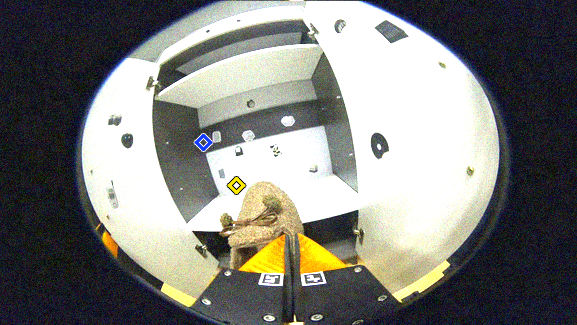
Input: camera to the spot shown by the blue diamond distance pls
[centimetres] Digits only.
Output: 54.4
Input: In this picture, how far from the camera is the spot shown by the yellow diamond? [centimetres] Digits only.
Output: 60.0
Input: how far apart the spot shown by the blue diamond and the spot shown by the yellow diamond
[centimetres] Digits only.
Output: 25.9
